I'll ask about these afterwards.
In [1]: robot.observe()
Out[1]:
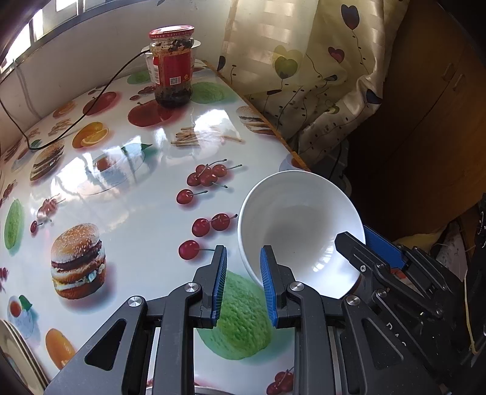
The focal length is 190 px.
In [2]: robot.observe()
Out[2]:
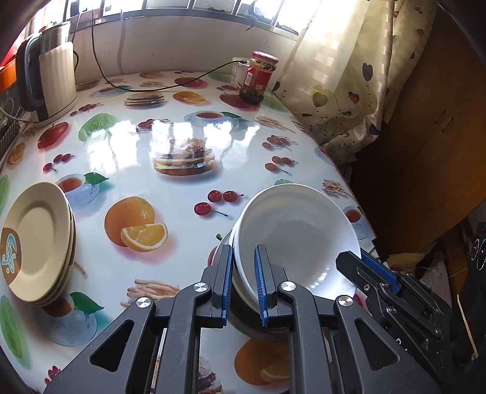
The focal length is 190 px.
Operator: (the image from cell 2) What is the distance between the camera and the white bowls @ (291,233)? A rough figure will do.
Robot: 16 cm
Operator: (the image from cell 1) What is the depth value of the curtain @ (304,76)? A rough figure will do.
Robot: 32 cm
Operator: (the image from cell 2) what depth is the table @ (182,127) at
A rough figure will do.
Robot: 30 cm
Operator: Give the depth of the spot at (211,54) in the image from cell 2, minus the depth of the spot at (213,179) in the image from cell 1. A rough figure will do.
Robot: 25 cm
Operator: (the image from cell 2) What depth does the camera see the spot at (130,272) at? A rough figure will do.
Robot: 16 cm
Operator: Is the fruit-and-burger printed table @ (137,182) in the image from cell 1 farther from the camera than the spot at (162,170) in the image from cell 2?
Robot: no
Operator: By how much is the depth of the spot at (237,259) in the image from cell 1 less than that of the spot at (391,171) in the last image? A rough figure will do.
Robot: 55 cm
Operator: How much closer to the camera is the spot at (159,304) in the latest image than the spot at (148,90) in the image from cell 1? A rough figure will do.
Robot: 22 cm
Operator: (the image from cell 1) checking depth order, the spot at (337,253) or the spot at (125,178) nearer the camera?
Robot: the spot at (337,253)
